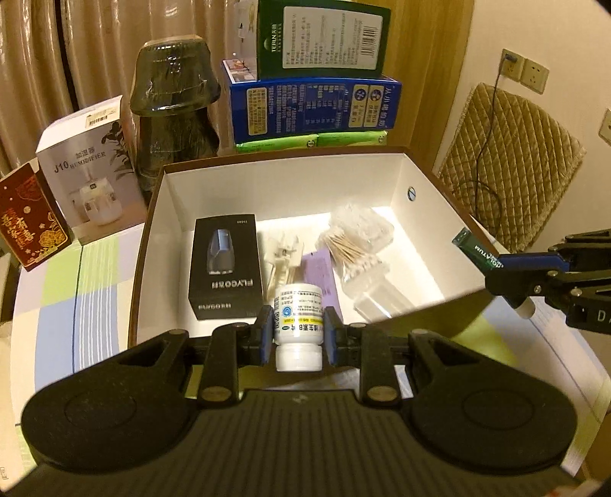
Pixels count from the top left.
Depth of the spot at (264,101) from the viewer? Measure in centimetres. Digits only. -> 36.8
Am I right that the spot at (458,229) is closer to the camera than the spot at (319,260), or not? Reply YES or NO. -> YES
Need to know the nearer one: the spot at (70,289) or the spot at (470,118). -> spot at (70,289)
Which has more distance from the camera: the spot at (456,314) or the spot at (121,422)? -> spot at (456,314)
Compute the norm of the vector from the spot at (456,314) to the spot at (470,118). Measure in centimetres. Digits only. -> 80.4
